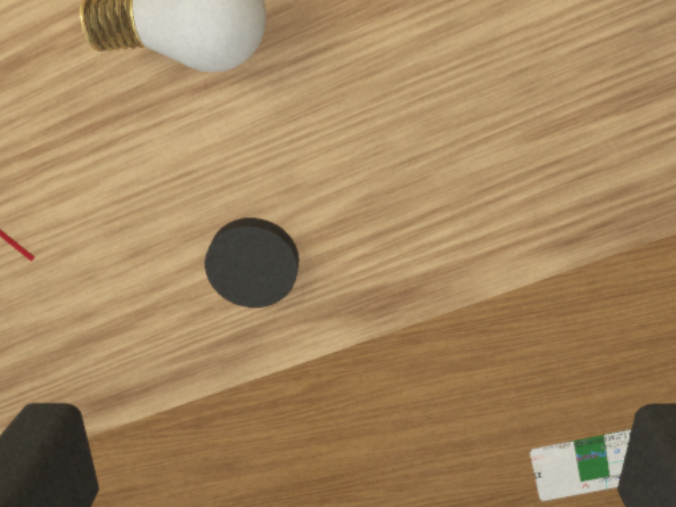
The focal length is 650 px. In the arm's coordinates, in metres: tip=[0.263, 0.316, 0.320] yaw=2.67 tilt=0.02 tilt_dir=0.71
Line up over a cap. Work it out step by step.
Cap: at (251, 263)
Spot straight below the gripper: (361, 88)
Error right in the image ≈ -0.066 m
Error up in the image ≈ -0.102 m
Image right, in the arm's axes = (cos(yaw), sin(yaw)) = (cos(2.67), sin(2.67)) = (-0.891, 0.454)
Image up, in the arm's axes = (-sin(yaw), cos(yaw)) = (-0.454, -0.891)
Move = error right × image right + error up × image up = -0.066 × (-0.891, 0.454) + (-0.102) × (-0.454, -0.891) = (0.105, 0.061) m
New position = tip + move = (0.263, 0.316) + (0.105, 0.061) = (0.368, 0.377) m
Length of the move = √(0.105² + 0.061²) = 0.121 m
Lined up already (within 0.02 m)? 0.121 ≥ 0.02, so no
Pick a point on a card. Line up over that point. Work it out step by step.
Card: at (579, 465)
Spot straight below the gripper: (361, 88)
Error right in the image ≈ 0.162 m
Error up in the image ≈ -0.276 m
Image right, in the arm's axes = (cos(yaw), sin(yaw)) = (cos(2.67), sin(2.67)) = (-0.891, 0.454)
Image up, in the arm's axes = (-sin(yaw), cos(yaw)) = (-0.454, -0.891)
Move = error right × image right + error up × image up = 0.162 × (-0.891, 0.454) + (-0.276) × (-0.454, -0.891) = (-0.019, 0.319) m
New position = tip + move = (0.263, 0.316) + (-0.019, 0.319) = (0.244, 0.635) m
Length of the move = √((-0.019)² + 0.319²) = 0.320 m
Lined up already (within 0.02 m)? 0.320 ≥ 0.02, so no
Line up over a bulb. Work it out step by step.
Bulb: at (183, 13)
Spot straight below the gripper: (361, 88)
Error right in the image ≈ -0.080 m
Error up in the image ≈ 0.044 m
Image right, in the arm's axes = (cos(yaw), sin(yaw)) = (cos(2.67), sin(2.67)) = (-0.891, 0.454)
Image up, in the arm's axes = (-sin(yaw), cos(yaw)) = (-0.454, -0.891)
Move = error right × image right + error up × image up = -0.080 × (-0.891, 0.454) + 0.044 × (-0.454, -0.891) = (0.051, -0.076) m
New position = tip + move = (0.263, 0.316) + (0.051, -0.076) = (0.314, 0.240) m
Length of the move = √(0.051² + (-0.076)²) = 0.092 m
Lined up already (within 0.02 m)? 0.092 ≥ 0.02, so no
